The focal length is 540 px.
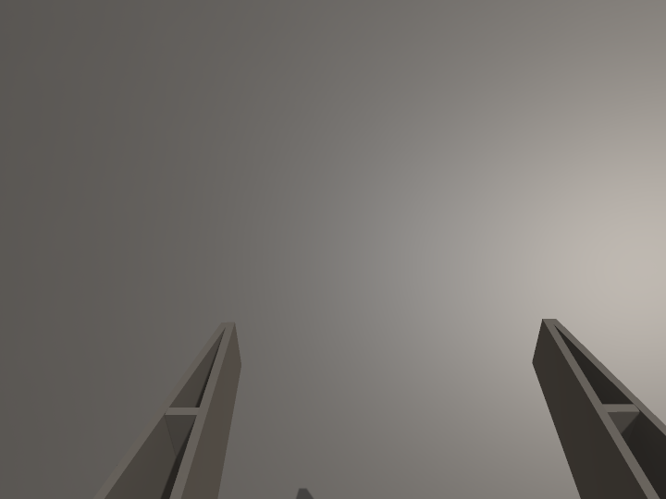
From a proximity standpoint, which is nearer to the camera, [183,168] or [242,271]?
[242,271]

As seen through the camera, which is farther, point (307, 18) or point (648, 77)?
point (307, 18)

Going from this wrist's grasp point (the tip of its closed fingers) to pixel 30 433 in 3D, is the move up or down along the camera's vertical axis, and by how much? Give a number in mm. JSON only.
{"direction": "down", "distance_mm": 86}

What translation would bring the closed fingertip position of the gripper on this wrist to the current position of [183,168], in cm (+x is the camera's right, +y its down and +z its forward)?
(-11.2, -7.7, 22.9)

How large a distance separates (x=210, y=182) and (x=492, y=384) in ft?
0.696

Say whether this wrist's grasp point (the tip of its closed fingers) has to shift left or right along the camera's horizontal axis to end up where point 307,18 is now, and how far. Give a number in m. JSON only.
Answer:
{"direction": "left", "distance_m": 0.031}

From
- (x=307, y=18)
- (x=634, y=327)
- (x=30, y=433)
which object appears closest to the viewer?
(x=634, y=327)

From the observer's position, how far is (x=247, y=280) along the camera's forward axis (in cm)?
33.2

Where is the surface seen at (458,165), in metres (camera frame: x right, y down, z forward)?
(0.077, -0.051, 0.334)

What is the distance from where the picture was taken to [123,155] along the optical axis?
372 millimetres

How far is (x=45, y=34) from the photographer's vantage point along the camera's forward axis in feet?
1.362

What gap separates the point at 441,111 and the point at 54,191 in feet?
0.869

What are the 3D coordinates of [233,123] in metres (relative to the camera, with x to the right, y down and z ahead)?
(-0.067, -0.085, 0.367)

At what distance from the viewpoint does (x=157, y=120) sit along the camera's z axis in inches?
14.82

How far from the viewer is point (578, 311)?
0.298 metres

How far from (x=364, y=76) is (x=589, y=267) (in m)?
0.185

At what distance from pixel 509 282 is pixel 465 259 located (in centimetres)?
2.7

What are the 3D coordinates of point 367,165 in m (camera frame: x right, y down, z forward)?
(0.022, -0.053, 0.343)

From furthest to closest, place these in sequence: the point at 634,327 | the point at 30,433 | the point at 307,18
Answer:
1. the point at 307,18
2. the point at 30,433
3. the point at 634,327

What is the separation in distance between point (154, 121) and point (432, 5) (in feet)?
0.677

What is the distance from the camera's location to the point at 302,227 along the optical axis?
337mm

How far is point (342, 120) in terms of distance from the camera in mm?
355

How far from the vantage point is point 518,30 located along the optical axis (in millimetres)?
356

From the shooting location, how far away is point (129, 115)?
0.381 m

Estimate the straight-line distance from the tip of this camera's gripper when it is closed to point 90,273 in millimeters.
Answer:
274

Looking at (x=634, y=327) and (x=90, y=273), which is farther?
(x=90, y=273)

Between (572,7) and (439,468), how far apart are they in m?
0.298
